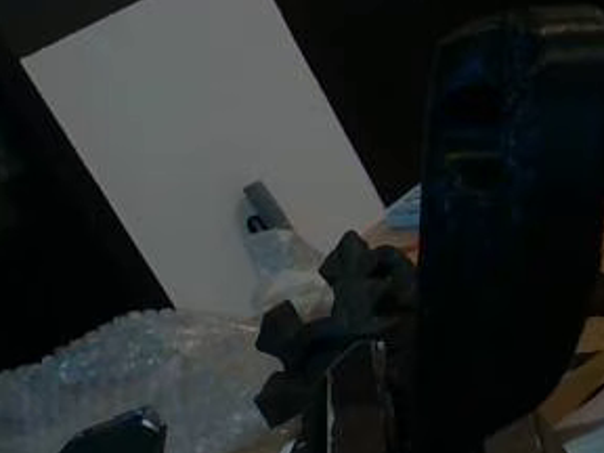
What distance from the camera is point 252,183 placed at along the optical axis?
3.640ft

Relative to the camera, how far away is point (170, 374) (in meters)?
0.51

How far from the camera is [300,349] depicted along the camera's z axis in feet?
1.47

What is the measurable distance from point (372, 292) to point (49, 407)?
0.23 metres

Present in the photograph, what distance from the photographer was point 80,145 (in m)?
1.00

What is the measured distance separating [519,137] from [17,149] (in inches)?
40.10

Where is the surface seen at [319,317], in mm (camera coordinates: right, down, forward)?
(10, 49, 460)

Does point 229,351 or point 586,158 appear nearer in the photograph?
point 586,158

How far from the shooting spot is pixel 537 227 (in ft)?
0.20

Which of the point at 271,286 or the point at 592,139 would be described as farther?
the point at 271,286

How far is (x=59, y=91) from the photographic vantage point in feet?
3.28

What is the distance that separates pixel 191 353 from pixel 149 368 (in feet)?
0.09

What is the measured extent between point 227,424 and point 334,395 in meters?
0.42

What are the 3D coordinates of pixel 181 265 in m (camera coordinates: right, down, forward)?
(-0.146, 0.047, 1.044)

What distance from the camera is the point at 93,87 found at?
1.02m

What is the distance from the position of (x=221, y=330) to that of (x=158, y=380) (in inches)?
1.88

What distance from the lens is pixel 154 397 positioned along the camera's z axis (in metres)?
0.51

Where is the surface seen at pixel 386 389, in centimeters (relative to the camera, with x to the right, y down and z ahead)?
(0.9, 1.6, 8.6)

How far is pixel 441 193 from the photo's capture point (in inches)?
2.52

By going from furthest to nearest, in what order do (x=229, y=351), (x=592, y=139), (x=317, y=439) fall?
(x=229, y=351) > (x=317, y=439) > (x=592, y=139)

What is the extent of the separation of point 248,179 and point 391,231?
1.362 feet

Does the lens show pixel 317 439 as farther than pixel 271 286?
No

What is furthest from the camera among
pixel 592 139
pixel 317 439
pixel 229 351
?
pixel 229 351
